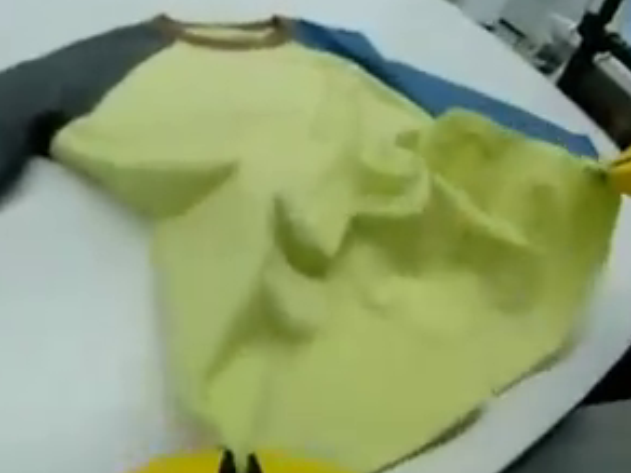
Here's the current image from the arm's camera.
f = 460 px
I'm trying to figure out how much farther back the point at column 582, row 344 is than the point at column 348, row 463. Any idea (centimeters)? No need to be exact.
Estimated 11 centimetres.
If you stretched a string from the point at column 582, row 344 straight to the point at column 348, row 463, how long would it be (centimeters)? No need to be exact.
Approximately 20 centimetres.
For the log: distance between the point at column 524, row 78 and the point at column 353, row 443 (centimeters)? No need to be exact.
Roughly 65 centimetres in a straight line.
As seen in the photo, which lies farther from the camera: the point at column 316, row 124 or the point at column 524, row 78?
The point at column 524, row 78 is deeper.
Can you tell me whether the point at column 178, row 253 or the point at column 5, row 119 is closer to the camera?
The nearer one is the point at column 178, row 253.
